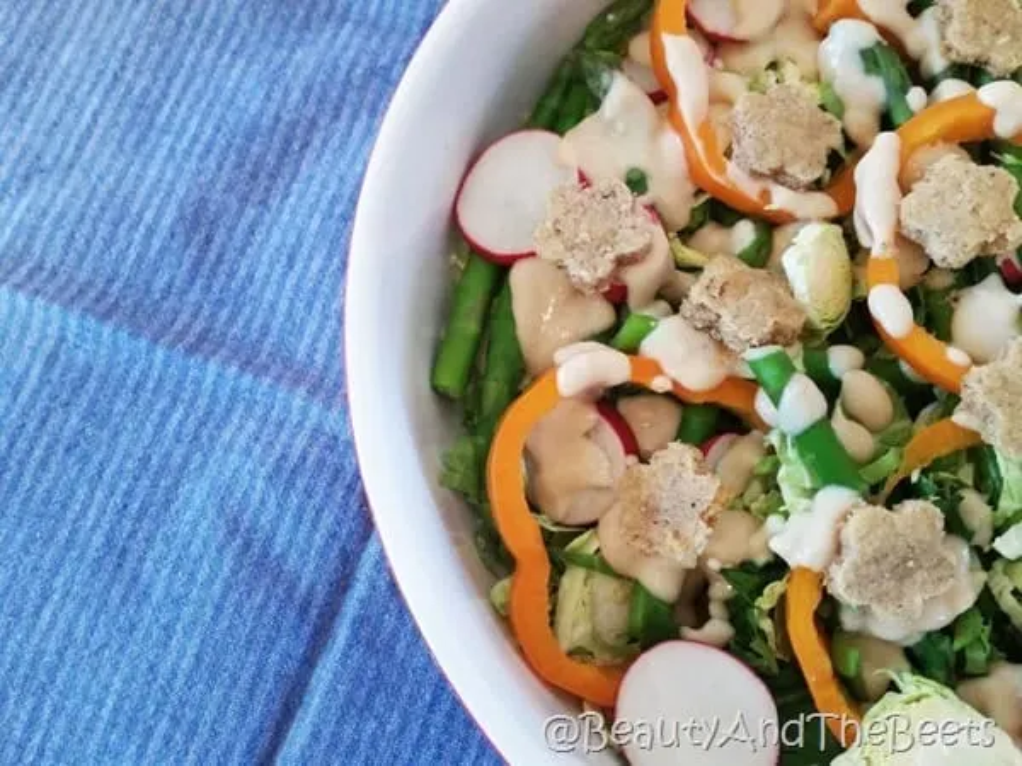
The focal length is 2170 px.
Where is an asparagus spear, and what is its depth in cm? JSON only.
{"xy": [499, 365], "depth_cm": 48.4}
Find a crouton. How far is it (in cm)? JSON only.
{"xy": [893, 560], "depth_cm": 44.5}
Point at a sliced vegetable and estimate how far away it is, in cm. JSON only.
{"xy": [532, 535], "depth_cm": 46.9}
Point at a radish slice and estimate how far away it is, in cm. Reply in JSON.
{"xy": [510, 194], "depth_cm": 49.3}
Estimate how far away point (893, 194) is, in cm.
47.1
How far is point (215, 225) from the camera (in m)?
0.587
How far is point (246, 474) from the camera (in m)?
0.565
